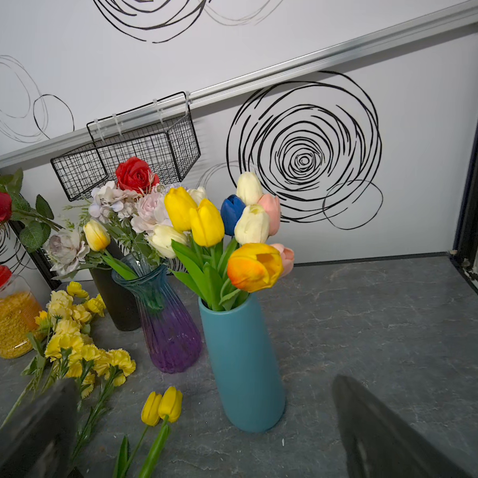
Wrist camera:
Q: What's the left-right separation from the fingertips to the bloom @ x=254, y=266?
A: 3.0 centimetres to the right
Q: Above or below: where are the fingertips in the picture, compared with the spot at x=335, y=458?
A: Above
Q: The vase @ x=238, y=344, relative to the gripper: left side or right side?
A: Right
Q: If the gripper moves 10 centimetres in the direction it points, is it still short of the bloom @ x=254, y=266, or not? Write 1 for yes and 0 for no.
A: 0
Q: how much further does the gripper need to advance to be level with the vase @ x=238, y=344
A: About 17.4 centimetres
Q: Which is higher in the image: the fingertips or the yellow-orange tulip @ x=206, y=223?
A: The yellow-orange tulip @ x=206, y=223
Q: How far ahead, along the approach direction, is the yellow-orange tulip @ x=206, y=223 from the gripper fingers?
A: About 17.7 centimetres
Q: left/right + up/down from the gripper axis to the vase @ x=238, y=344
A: 3.8 centimetres to the right / 16.4 centimetres down
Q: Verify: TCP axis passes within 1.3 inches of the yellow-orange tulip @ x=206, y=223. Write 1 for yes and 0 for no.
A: 1
